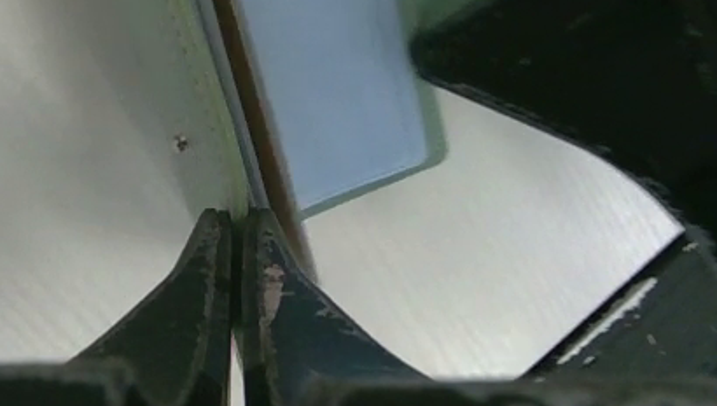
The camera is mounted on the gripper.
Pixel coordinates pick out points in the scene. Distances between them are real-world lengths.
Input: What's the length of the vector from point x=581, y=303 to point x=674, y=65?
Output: 13.3cm
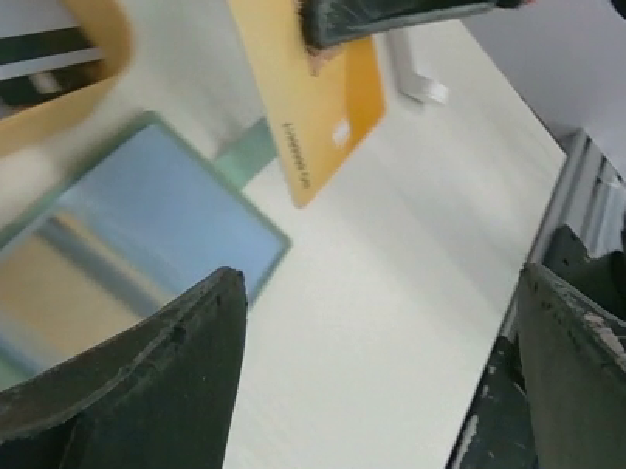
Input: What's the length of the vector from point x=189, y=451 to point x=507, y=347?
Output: 39.3cm
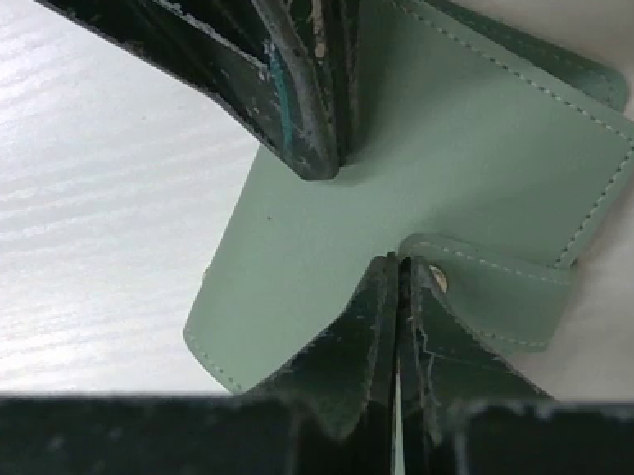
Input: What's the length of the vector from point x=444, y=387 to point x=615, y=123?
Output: 8.5cm
